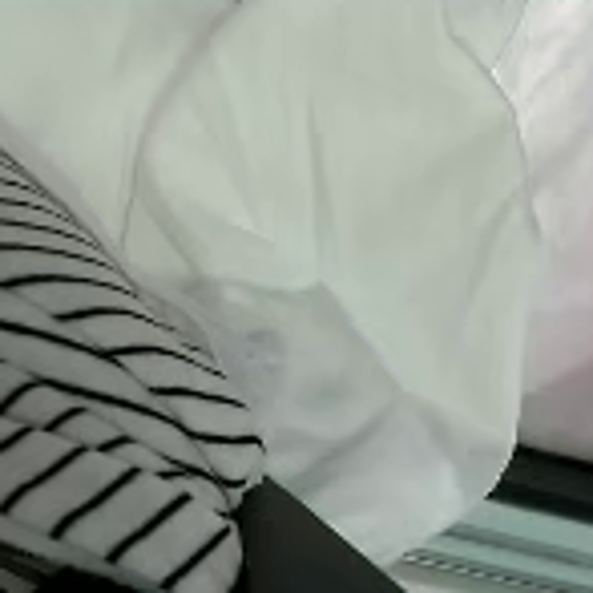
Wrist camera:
Tell me the distance between the spot at pixel column 159, row 22 and the spot at pixel column 562, row 58.
1. 12.8 cm 2. 27.1 cm 3. 57.7 cm
=> 1
Depth reading at the spot at pixel column 582, row 114?
1. 31.7 cm 2. 22.6 cm
=> 1
So how far away from us is the spot at pixel column 461, row 38 in this picture?
1. 30.0 cm 2. 44.8 cm
=> 1
